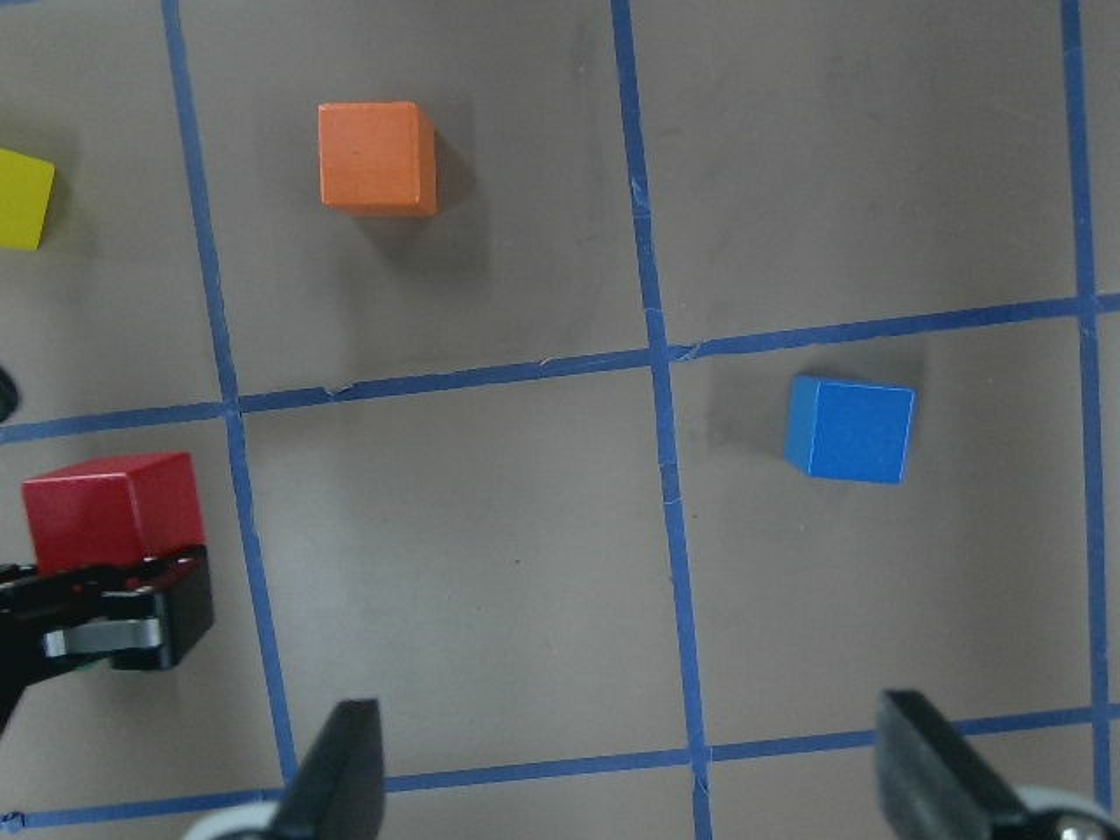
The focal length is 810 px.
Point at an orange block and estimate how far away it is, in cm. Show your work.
Location: (375, 144)
Edges: (321, 161), (435, 158)
Apparent size = sqrt((435 - 321)**2 + (161 - 158)**2) = 114 px
Physical size ~ 5.7 cm
Depth = focal length * physical size / apparent size = 810 * 5.7 / 114 = 40.5 cm
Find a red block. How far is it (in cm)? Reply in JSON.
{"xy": [118, 511], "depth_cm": 33.1}
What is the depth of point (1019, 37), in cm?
43.0
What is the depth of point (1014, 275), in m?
0.445
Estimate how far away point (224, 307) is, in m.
0.459
